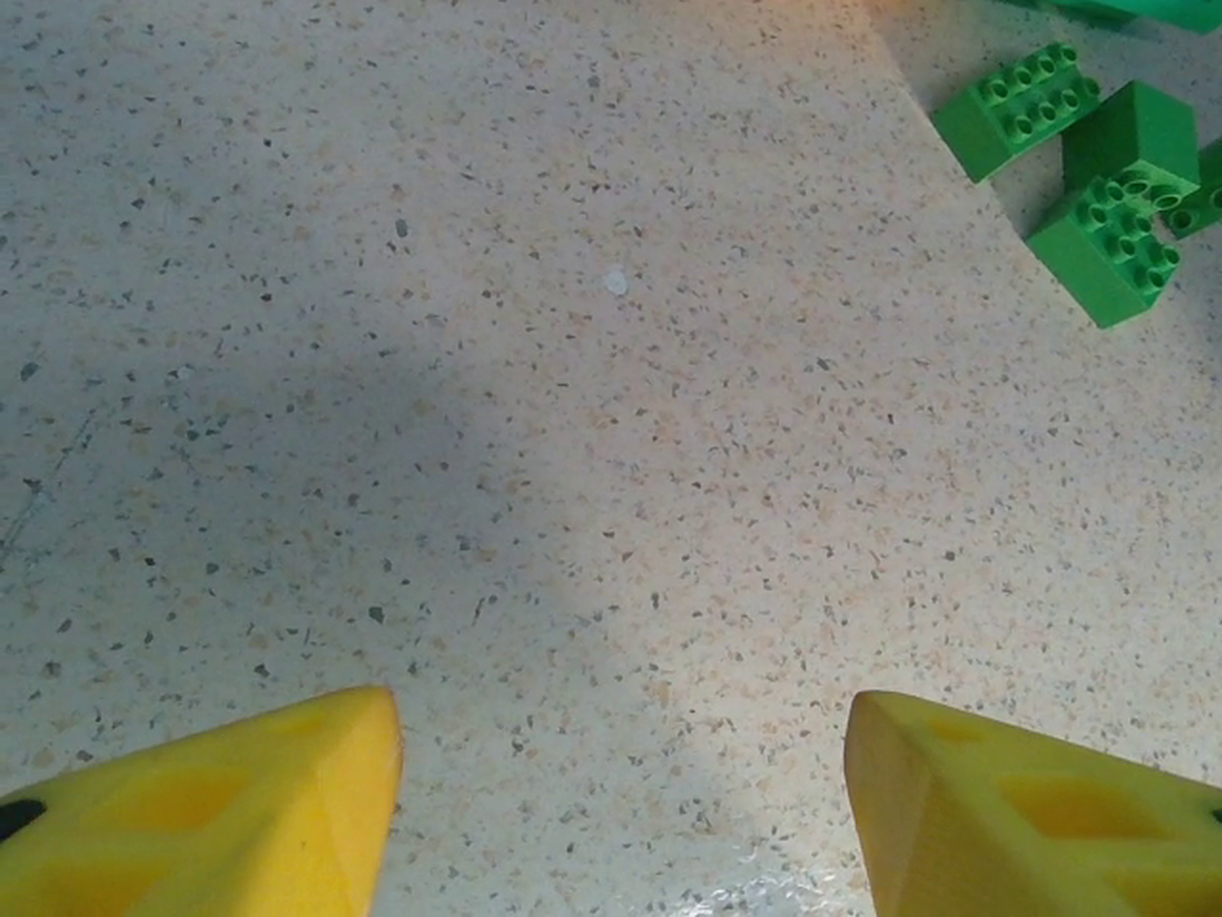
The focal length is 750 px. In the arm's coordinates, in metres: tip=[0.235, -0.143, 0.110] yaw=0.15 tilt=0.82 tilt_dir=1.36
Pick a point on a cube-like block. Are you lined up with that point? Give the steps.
Cube-like block: at (1135, 142)
Spot straight below the gripper: (480, 702)
Error right in the picture ≈ 0.227 m
Error up in the picture ≈ 0.198 m
Picture right, in the arm's axes = (cos(yaw), sin(yaw)) = (cos(0.15), sin(0.15)) = (0.989, 0.149)
Picture up, in the arm's axes = (-sin(yaw), cos(yaw)) = (-0.149, 0.989)
Move = error right · picture right + error up · picture up = 0.227 · (0.989, 0.149) + 0.198 · (-0.149, 0.989) = (0.195, 0.230) m
Target = tip + move = (0.235, -0.143) + (0.195, 0.230) = (0.430, 0.087) m
Distance to move = √(0.195² + 0.230²) = 0.302 m
Lined up (within 0.02 m)? 0.302 ≥ 0.02, so no
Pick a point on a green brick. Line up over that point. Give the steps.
Green brick: at (1020, 106)
Spot straight below the gripper: (480, 702)
Error right in the picture ≈ 0.186 m
Error up in the picture ≈ 0.212 m
Picture right, in the arm's axes = (cos(yaw), sin(yaw)) = (cos(0.15), sin(0.15)) = (0.989, 0.149)
Picture up, in the arm's axes = (-sin(yaw), cos(yaw)) = (-0.149, 0.989)
Move = error right · picture right + error up · picture up = 0.186 · (0.989, 0.149) + 0.212 · (-0.149, 0.989) = (0.152, 0.237) m
Target = tip + move = (0.235, -0.143) + (0.152, 0.237) = (0.387, 0.094) m
Distance to move = √(0.152² + 0.237²) = 0.282 m
Lined up before the move (within 0.02 m)? 0.282 ≥ 0.02, so no
